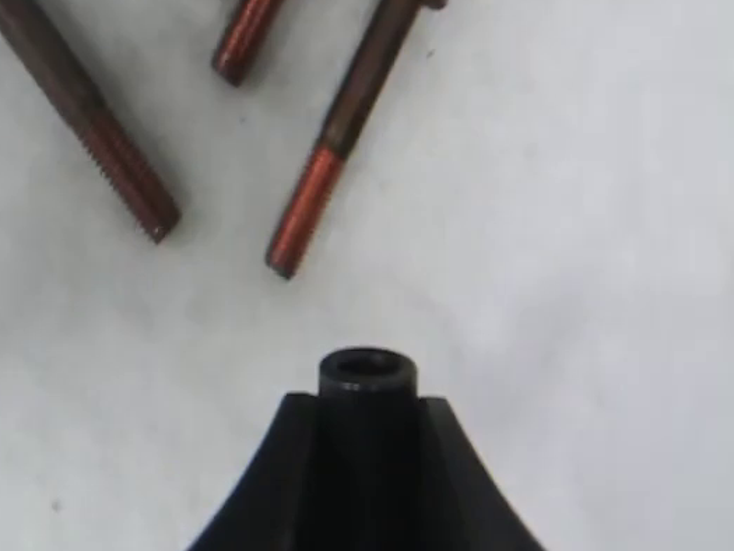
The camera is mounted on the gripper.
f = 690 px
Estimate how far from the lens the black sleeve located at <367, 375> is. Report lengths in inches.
Approximately 4.5 inches

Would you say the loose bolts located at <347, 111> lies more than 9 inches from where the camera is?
Nope

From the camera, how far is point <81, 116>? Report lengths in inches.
Approximately 6.0 inches

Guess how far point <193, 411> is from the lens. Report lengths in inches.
Approximately 6.8 inches

